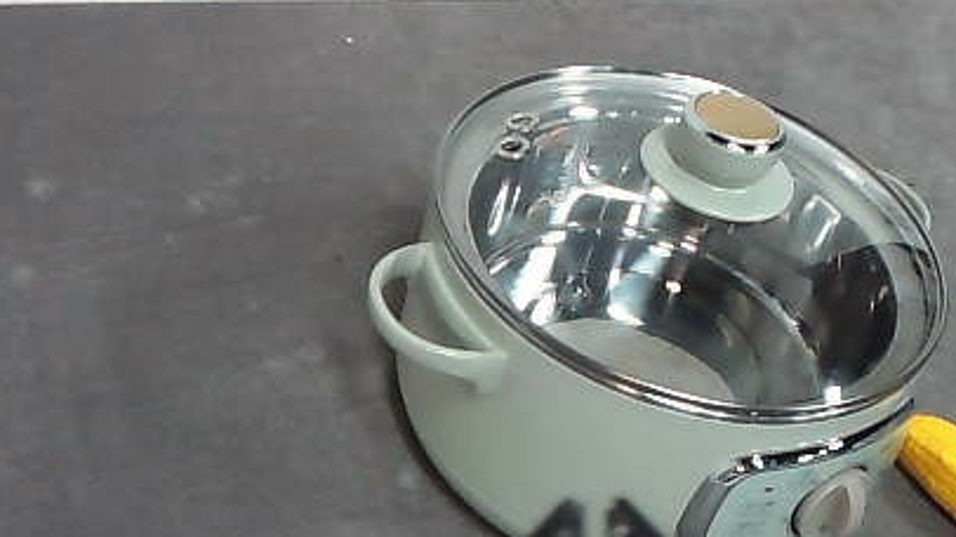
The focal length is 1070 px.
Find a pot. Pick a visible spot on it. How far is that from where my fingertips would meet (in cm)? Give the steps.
Where the fingertips would meet: at (593, 535), depth ≈ 13.3 cm
Pot: at (674, 305), depth ≈ 60.1 cm
Forward = object depth - fingertip depth = 60.1 - 13.3 = 46.8 cm
Right of the fingertips ≈ 4.5 cm
Down from the fingertips ≈ -3.5 cm
Total distance = √(forward² + right² + down²) = √(46.8² + 4.5² + (-3.5)²) = 47.1 cm
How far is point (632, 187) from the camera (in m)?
0.555
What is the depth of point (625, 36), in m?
0.887
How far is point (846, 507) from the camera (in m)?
0.443
